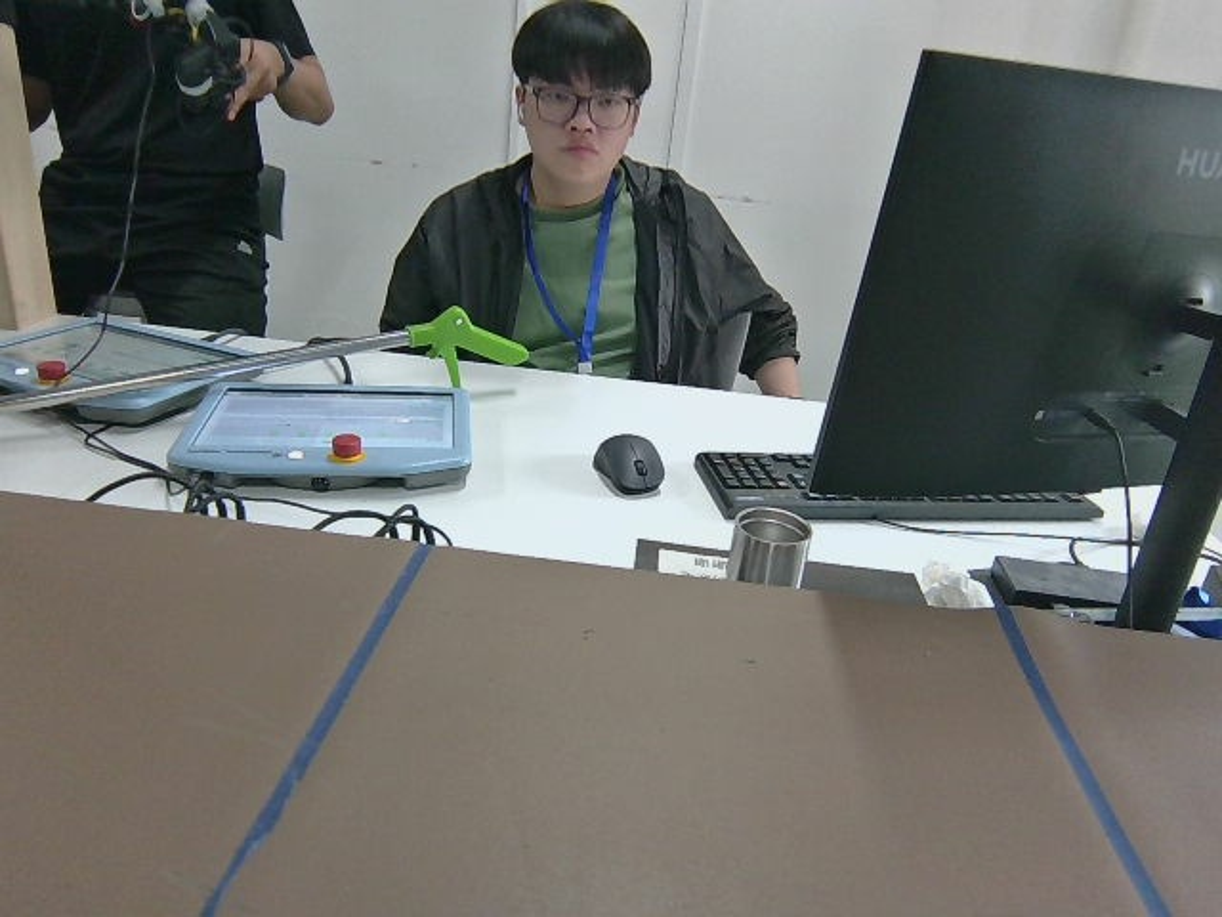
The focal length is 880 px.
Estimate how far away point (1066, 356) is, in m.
0.665
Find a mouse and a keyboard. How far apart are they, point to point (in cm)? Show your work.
Mouse: at (625, 459), depth ≈ 96.9 cm
Keyboard: at (739, 478), depth ≈ 96.9 cm
Offset in the image plane ≈ 12.7 cm
Depth offset = 96.9 − 96.9 = 0.0 cm
Straight-line distance = √(offset in the image plane² + depth offset²) = √(12.7² + 0.0²) = 12.7 cm
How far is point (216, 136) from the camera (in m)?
1.580
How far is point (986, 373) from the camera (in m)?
0.652
